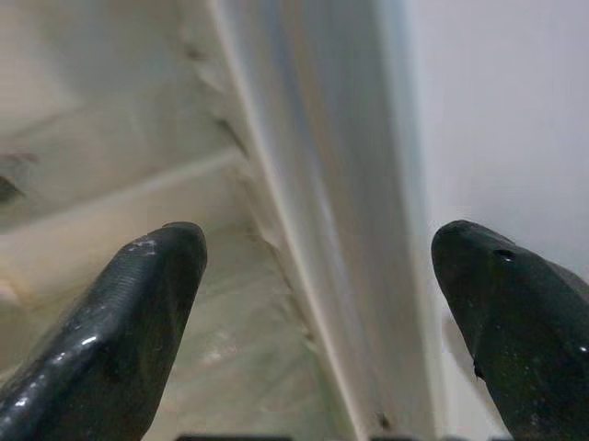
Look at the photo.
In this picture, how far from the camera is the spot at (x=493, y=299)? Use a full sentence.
The spot at (x=493, y=299) sits 8 centimetres from the camera.
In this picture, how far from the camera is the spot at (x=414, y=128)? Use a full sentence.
The spot at (x=414, y=128) has a depth from the camera of 12 centimetres.
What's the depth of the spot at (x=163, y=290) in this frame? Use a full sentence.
The spot at (x=163, y=290) sits 7 centimetres from the camera.
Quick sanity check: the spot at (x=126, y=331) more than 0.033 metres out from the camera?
Yes
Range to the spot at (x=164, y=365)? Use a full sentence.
From the viewpoint of this photo, the spot at (x=164, y=365) is 8 centimetres away.
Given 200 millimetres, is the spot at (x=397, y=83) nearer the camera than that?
Yes
